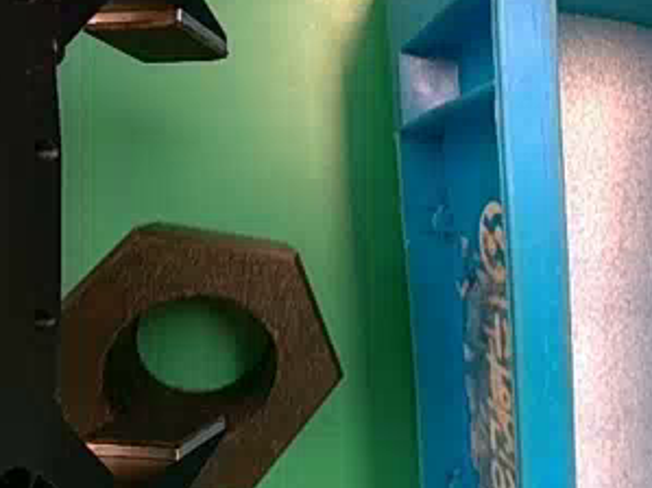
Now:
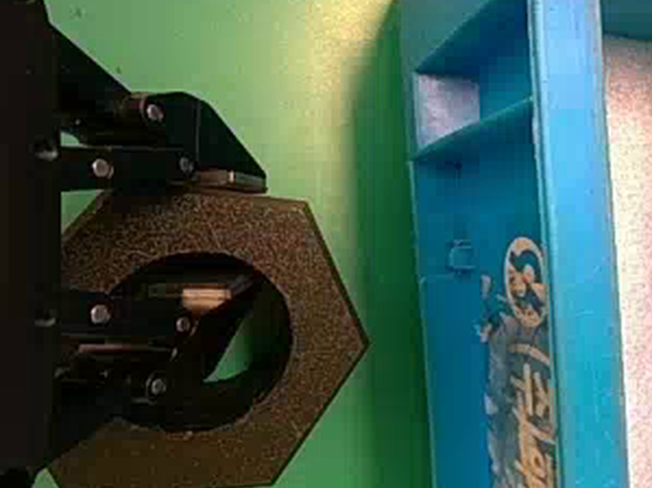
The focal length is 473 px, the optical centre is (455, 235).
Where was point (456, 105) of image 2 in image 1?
[439, 82]
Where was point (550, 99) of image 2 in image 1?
[509, 83]
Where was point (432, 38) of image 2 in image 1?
[415, 21]
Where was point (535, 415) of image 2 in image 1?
[503, 357]
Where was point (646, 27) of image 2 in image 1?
[619, 7]
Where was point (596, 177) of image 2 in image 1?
[549, 150]
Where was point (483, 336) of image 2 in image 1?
[461, 292]
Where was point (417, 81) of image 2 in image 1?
[402, 59]
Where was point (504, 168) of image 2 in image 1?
[479, 141]
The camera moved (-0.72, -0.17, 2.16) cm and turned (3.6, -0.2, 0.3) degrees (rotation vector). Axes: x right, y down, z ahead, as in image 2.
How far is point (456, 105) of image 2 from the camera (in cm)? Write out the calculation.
Match in image 1: (439, 82)
Lens distortion: small
With the camera's turn undone = (439, 82) rotated by (-3.6, 0.2, -0.3) degrees = (440, 114)
Parallax in x = 440 - 456 = -16 px
Pixels from centre = 440 - 455 = -15 px
Depth = (focal length × move right - pixels from centre × move ahead) / parallax = (473 × (-0.72) - (-15) × 2.16) / (-16) = (-340.56 - (-32.4)) / (-16) = -308.16 / (-16) = 19.3 cm
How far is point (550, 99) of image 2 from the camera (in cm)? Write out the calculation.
Match in image 1: (509, 83)
Lens distortion: small
With the camera's turn undone = (509, 83) rotated by (-3.6, 0.2, -0.3) degrees = (509, 115)
Parallax in x = 509 - 550 = -41 px
Pixels from centre = 509 - 455 = 54 px
Depth = (focal length × move right - pixels from centre × move ahead) / parallax = (473 × (-0.72) - 54 × 2.16) / (-41) = (-340.56 - 116.64) / (-41) = -457.2 / (-41) = 11.2 cm
